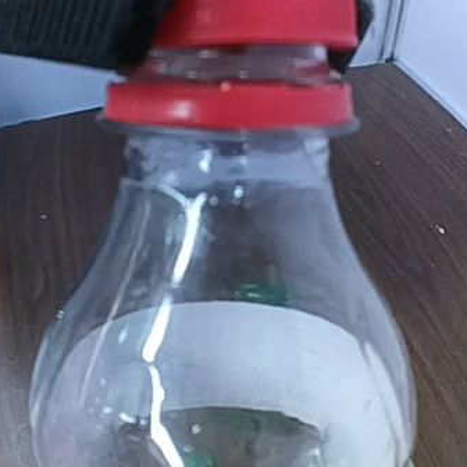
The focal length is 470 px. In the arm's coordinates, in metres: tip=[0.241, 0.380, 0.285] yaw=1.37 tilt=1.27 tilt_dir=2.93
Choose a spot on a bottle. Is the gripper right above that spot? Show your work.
Bottle: at (224, 373)
Where the gripper would land: (221, 438)
Error right in the picture ≈ -0.001 m
Error up in the picture ≈ -0.007 m (measured parallel to the ground, though from here the point appears above the landing spot)
Picture right, in the arm's axes = (cos(yaw), sin(yaw)) = (cos(1.37), sin(1.37)) = (0.199, 0.980)
Picture up, in the arm's axes = (-sin(yaw), cos(yaw)) = (-0.980, 0.199)
Move = error right × picture right + error up × picture up = -0.001 × (0.199, 0.980) + (-0.007) × (-0.980, 0.199) = (0.007, -0.002) m
Goal = tip + move = (0.241, 0.380) + (0.007, -0.002) = (0.248, 0.378) m
Distance to move = √(0.007² + (-0.002)²) = 0.007 m
Lined up (within 0.02 m)? 0.007 < 0.02, so yes
